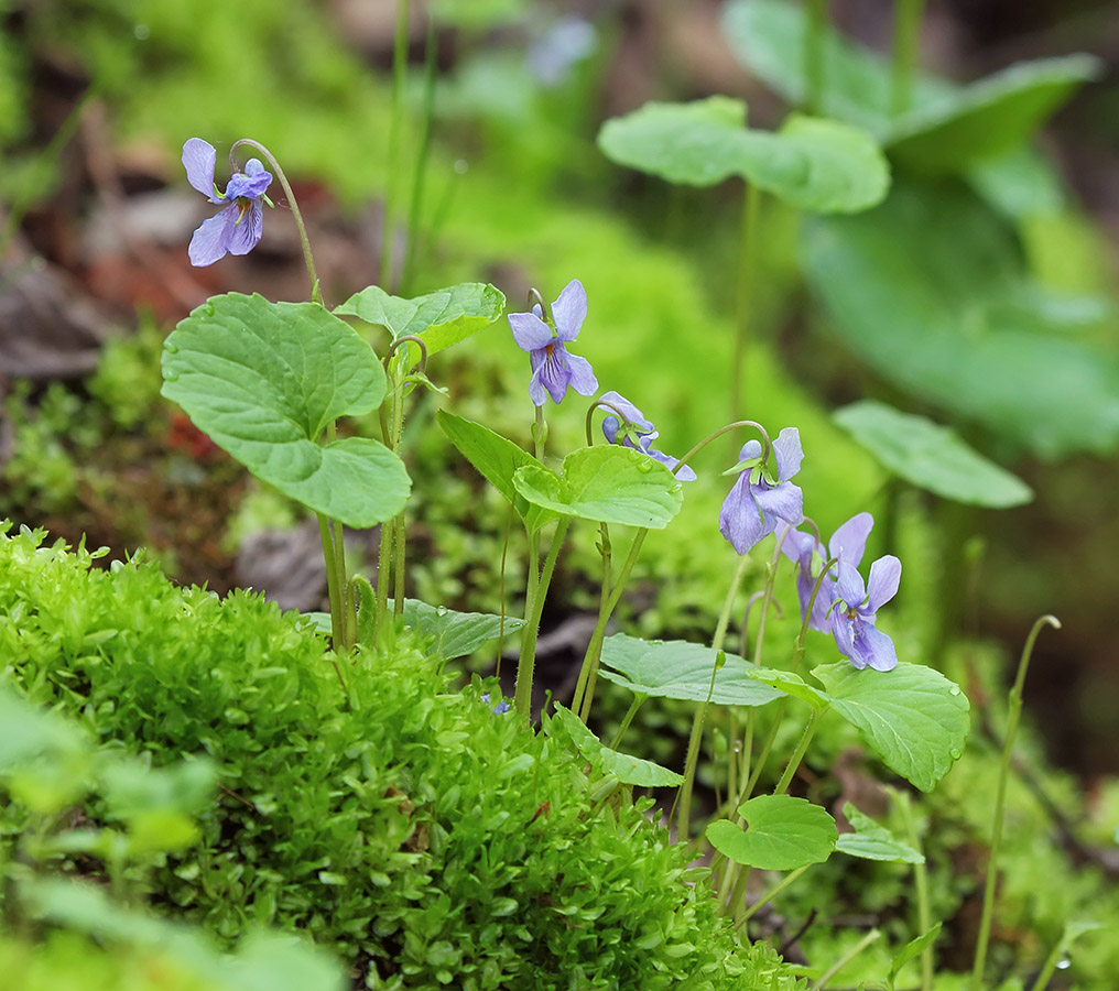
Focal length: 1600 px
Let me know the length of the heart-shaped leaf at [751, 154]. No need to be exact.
Around 5 cm long.
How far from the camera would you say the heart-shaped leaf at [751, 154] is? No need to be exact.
About 27 cm from the camera.
